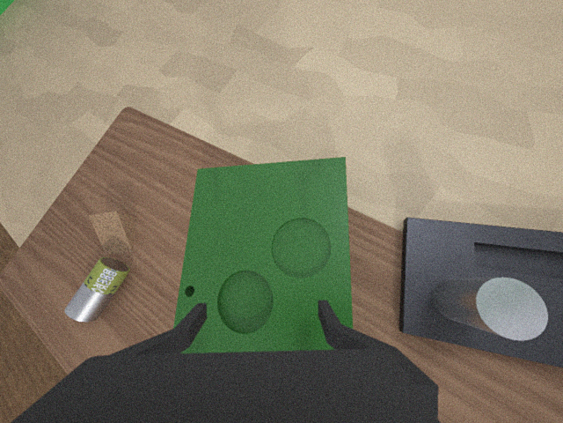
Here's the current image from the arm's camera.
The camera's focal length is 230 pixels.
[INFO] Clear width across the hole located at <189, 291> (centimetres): 1
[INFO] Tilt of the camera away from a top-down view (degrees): 21
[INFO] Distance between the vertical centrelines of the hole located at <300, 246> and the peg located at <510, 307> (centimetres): 13
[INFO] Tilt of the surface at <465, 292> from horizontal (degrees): 90
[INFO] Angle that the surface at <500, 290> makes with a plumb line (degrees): 90
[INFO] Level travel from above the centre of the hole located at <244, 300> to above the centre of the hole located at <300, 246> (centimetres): 6
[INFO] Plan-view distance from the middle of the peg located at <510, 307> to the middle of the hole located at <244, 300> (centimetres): 17
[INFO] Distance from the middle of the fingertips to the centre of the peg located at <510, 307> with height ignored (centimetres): 14
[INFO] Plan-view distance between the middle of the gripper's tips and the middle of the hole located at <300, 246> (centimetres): 5
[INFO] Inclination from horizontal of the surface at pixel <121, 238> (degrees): 34
